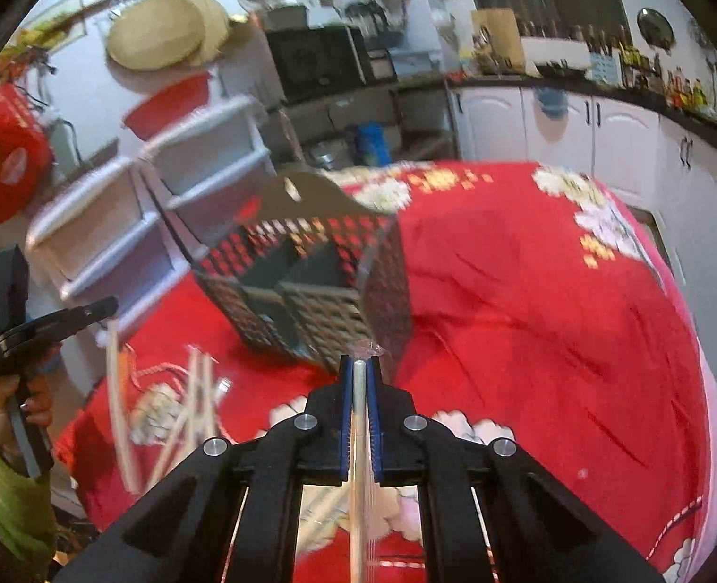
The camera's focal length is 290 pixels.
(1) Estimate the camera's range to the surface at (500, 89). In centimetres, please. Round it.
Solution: 114
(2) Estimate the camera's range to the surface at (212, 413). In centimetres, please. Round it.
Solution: 24
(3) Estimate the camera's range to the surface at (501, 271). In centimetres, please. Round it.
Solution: 28
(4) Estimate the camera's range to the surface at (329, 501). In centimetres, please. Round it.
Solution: 17
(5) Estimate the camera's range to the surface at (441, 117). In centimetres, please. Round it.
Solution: 148
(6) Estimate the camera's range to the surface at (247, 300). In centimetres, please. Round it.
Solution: 22
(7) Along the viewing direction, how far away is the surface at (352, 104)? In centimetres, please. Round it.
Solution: 133
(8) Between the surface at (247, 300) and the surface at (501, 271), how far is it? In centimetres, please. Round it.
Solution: 25
